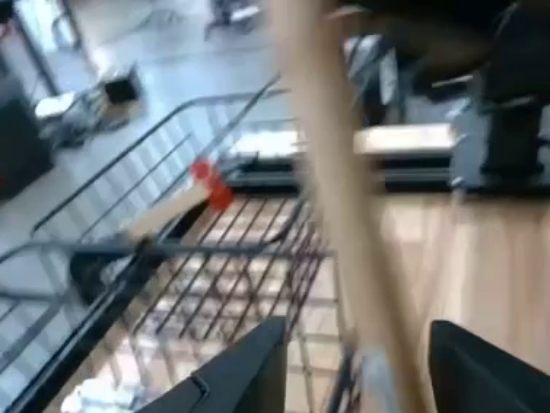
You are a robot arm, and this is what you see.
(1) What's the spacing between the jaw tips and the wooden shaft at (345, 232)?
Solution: 0.036 m
